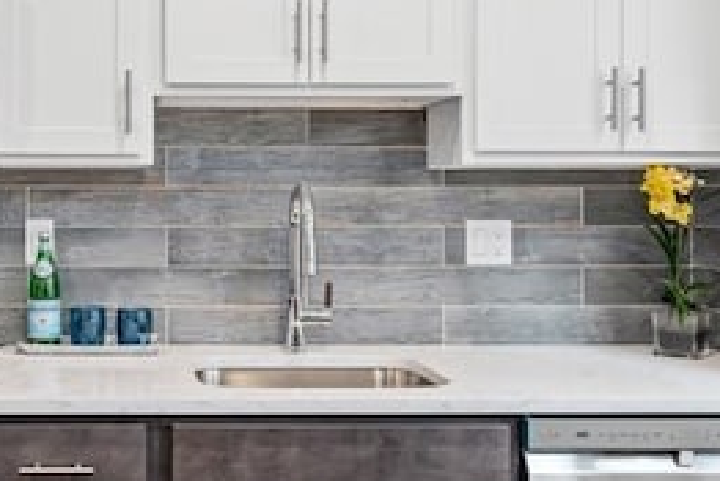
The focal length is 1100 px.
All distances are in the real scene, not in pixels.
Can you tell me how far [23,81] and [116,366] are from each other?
2.22 ft

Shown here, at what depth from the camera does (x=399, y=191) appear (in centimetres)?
284

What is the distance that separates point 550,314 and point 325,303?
0.58m

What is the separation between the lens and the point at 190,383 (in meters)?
2.29

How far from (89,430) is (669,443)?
3.61ft

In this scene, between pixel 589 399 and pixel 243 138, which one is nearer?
pixel 589 399

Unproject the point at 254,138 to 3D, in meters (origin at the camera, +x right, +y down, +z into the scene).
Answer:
(-0.27, -0.26, 2.76)

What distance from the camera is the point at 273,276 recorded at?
9.14 feet

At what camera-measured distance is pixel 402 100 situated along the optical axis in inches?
103

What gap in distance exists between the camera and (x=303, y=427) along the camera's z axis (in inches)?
84.4

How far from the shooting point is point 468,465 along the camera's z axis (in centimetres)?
219

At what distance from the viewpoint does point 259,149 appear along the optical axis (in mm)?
2761

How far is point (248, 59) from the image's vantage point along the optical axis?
7.97 feet

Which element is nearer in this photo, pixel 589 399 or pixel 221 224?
pixel 589 399

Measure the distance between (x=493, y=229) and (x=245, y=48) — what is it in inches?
33.0

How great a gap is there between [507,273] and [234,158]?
75cm

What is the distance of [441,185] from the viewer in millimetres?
2849

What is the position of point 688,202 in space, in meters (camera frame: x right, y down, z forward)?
(0.80, -0.10, 2.92)

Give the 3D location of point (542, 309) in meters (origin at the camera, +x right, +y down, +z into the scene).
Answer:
(0.45, 0.17, 2.92)

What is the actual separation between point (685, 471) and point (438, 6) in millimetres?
1079

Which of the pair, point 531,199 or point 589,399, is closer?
point 589,399
